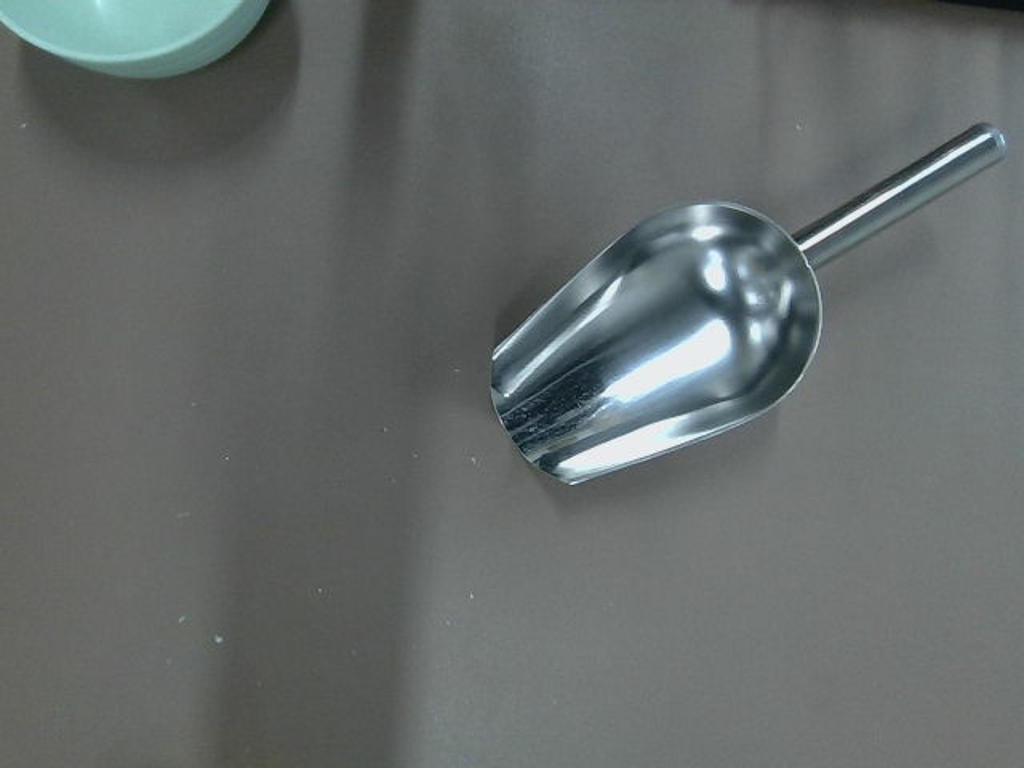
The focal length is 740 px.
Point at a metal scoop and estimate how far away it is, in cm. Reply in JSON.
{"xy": [684, 332], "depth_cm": 32.4}
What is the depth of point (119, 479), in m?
0.341
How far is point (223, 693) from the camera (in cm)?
33.6
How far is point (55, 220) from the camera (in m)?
0.350
